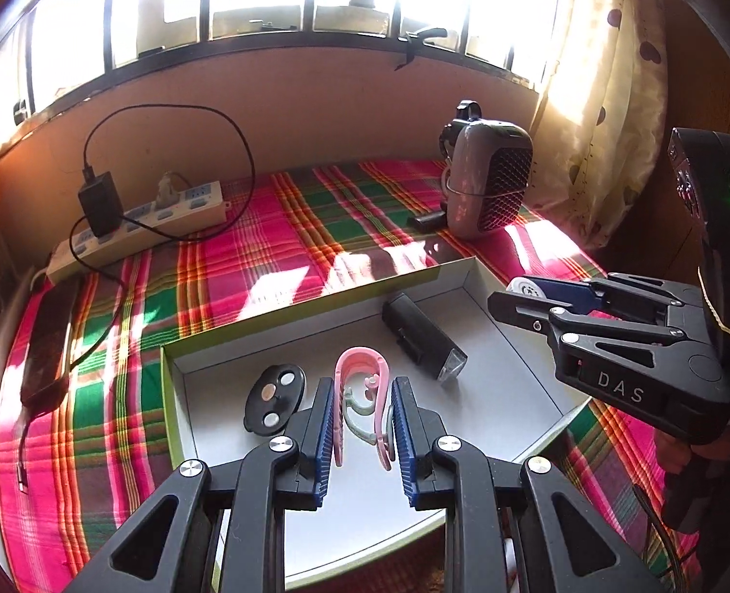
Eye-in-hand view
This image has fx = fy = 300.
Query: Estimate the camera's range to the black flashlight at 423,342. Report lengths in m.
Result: roughly 0.182 m
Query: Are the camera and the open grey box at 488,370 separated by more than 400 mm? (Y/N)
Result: N
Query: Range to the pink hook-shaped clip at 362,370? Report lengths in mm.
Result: roughly 118 mm
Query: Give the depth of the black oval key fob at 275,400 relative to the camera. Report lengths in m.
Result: roughly 0.150 m
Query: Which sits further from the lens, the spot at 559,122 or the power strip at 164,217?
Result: the spot at 559,122
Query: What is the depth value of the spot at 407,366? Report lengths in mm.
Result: roughly 195 mm
